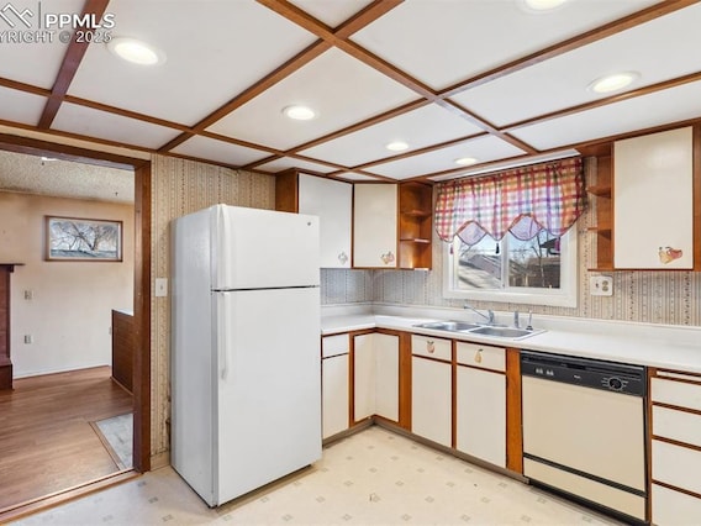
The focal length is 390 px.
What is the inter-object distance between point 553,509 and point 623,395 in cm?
77

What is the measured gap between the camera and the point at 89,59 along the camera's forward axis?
1.49 meters

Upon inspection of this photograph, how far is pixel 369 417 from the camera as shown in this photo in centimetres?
329

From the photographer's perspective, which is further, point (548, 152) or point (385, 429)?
point (385, 429)

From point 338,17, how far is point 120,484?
2.85 metres

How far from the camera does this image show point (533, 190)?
2.96 m

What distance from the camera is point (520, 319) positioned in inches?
120

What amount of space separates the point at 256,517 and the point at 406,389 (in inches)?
54.6

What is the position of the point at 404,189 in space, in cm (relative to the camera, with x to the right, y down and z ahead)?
(49, -67, 356)

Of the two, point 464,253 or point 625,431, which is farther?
point 464,253

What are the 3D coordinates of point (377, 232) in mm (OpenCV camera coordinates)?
(240, -272, 3538)

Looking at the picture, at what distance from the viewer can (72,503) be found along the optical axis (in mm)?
2285

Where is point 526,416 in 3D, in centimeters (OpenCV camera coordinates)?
(109, 95, 242)

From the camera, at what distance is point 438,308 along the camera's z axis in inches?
142

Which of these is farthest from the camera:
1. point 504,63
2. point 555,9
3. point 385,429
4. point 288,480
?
point 385,429

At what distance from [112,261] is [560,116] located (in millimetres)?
5714

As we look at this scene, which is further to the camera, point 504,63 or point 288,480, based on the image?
point 288,480

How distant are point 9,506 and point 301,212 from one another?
8.29 feet

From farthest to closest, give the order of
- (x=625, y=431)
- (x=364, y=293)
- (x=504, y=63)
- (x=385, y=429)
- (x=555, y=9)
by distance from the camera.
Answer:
(x=364, y=293) → (x=385, y=429) → (x=625, y=431) → (x=504, y=63) → (x=555, y=9)

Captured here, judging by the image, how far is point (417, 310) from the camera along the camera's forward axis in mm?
3769

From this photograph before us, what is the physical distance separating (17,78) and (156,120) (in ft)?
1.89

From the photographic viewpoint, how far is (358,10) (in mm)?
1214

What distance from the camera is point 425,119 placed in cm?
207
